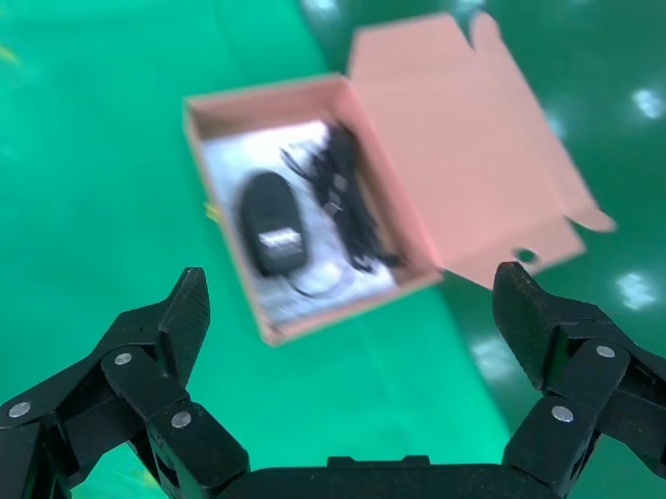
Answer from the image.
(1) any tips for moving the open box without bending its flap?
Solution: Grip it by the side walls of the tray and keep it level, leaving the flap free.
(2) What depth would a depth sensor at the camera report for the spot at x=488, y=83? Report lengths in centimeters. Return JSON.
Solution: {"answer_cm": 55.3}
(3) Can you measure the spot at x=113, y=298 to the mouse at x=273, y=222? Report lengths in centimeters. Return JSON.
Solution: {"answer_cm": 15.7}
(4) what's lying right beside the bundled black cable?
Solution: A black mouse-shaped device is next to it, inside the open box.
(5) For this image, determine the depth of the spot at x=458, y=397. Report lengths in centimeters. Return JSON.
Solution: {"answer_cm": 47.3}
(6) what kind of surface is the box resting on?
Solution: It's on a smooth green surface, with a darker, shinier green area toward the right.
